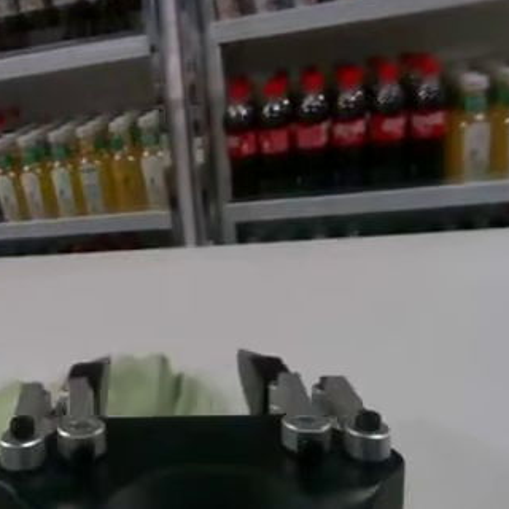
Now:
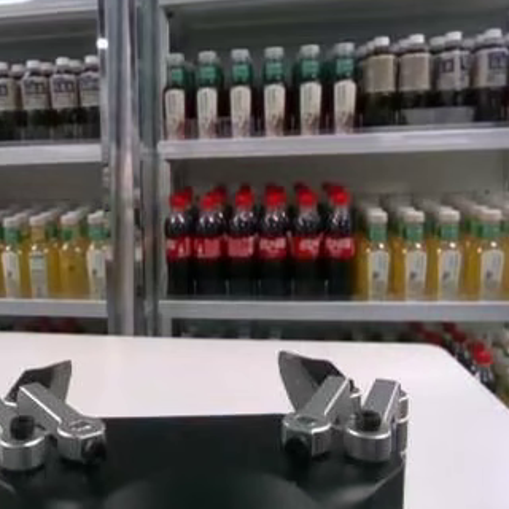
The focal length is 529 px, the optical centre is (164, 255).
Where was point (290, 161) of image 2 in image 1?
[365, 27]
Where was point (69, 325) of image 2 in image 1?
[128, 240]
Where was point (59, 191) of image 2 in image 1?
[105, 96]
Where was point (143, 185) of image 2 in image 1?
[196, 77]
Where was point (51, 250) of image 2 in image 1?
[103, 162]
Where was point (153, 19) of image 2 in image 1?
out of view
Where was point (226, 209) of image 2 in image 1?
[291, 94]
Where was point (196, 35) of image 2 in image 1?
out of view
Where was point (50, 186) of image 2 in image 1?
[91, 94]
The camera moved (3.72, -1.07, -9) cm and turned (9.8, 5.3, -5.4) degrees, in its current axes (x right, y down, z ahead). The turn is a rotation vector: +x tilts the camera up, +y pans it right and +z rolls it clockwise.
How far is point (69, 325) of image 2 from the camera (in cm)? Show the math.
Match in image 1: (128, 240)
Lens distortion: small
Corrected for the turn = (128, 240) rotated by (-9.8, -5.3, 5.4) degrees = (75, 325)
Shift in x = 75 - 69 = 6 px, too small to triangulate
Depth: about 141.9 cm
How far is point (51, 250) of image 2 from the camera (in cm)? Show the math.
Match in image 1: (103, 162)
Lens distortion: small
Corrected for the turn = (103, 162) rotated by (-9.8, -5.3, 5.4) degrees = (59, 245)
Shift in x = 59 - 51 = 8 px, too small to triangulate
Depth: about 126.0 cm
